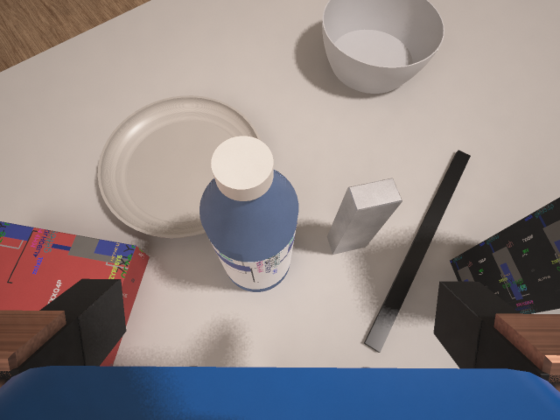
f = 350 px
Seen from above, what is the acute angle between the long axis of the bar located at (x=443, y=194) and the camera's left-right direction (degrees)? 58
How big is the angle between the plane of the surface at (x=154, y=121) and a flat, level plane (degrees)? 28
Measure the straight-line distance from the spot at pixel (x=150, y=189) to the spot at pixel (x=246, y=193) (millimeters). 215
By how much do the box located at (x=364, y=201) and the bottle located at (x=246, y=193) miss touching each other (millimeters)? 39
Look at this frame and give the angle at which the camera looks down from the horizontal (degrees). 66
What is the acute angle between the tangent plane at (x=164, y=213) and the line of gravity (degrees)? 90
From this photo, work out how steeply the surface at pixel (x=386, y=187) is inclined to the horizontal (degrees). 0
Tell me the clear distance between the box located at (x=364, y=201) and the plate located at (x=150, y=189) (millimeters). 79
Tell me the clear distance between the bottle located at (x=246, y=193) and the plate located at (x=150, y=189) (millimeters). 10
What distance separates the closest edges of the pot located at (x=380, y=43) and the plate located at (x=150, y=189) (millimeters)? 116
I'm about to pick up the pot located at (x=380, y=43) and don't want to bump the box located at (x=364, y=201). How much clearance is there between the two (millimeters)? 156
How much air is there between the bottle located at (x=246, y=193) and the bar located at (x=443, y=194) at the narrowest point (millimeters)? 87
